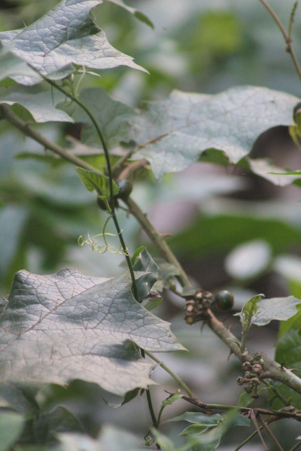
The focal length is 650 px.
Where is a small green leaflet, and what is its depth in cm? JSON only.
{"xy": [96, 183], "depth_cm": 37.5}
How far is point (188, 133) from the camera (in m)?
0.49
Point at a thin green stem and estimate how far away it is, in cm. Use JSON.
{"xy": [110, 178], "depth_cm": 36.9}
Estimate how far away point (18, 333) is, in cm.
35.7
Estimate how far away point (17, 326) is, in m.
0.36
